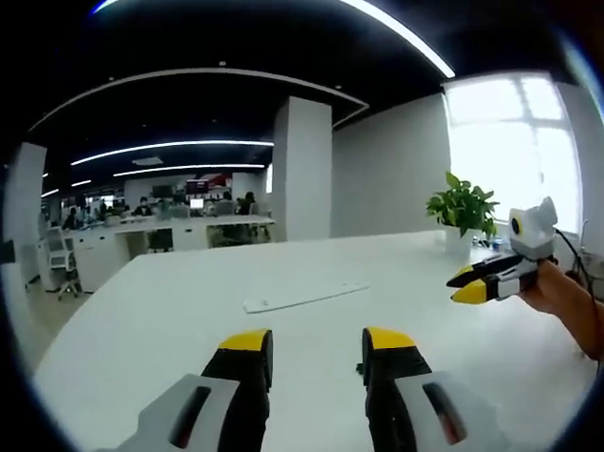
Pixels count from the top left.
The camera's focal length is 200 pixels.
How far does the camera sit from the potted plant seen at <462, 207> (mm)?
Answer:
640 mm from the camera.
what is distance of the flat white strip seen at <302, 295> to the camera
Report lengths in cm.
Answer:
Roughly 42.0 cm.
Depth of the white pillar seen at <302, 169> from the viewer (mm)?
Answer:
Depth: 3056 mm.
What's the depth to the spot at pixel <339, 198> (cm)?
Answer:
I'd estimate 392.1 cm.
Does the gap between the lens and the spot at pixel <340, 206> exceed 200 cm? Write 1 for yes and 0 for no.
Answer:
1
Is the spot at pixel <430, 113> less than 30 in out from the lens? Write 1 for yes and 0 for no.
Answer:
0
